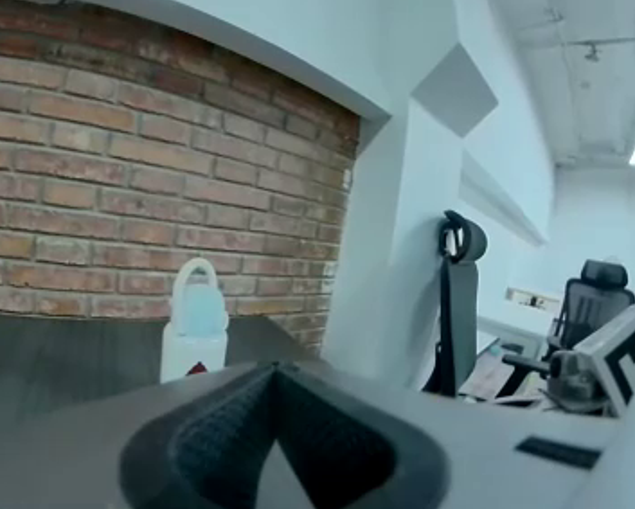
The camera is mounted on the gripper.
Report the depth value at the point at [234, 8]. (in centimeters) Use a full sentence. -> Along the camera's viewing axis, the point at [234, 8] is 40.5 cm out.
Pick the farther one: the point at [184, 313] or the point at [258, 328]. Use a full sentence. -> Of the point at [184, 313] and the point at [258, 328], the more remote from the camera is the point at [258, 328].
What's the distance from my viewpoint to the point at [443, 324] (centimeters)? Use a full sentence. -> The distance between the camera and the point at [443, 324] comes out to 73.1 cm.
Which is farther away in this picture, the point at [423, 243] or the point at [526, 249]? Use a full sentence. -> Between the point at [423, 243] and the point at [526, 249], the greater distance from the camera belongs to the point at [526, 249].
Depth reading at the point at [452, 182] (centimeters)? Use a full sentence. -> The point at [452, 182] sits 96.0 cm from the camera.
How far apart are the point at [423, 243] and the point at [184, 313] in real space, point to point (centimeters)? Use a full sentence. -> Between the point at [423, 243] and the point at [184, 313], the distance is 78.4 cm.
